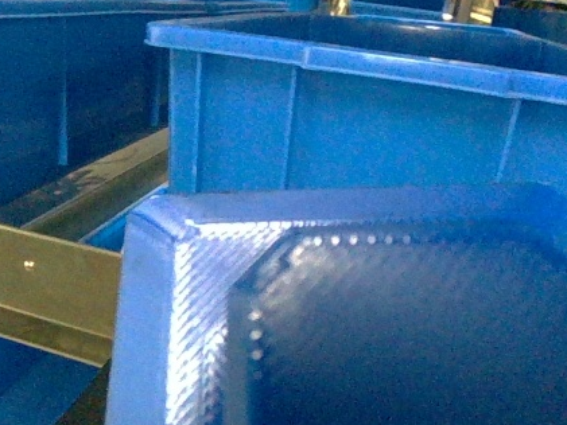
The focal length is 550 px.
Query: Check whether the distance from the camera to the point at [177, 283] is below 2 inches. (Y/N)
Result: N
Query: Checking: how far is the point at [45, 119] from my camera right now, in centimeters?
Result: 46.7 centimeters
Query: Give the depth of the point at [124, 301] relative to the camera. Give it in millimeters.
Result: 80 millimeters
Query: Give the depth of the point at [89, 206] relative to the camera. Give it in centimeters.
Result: 48.4 centimeters
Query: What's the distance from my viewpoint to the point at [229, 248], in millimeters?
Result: 71 millimeters
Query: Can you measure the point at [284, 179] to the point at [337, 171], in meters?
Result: 0.037 meters
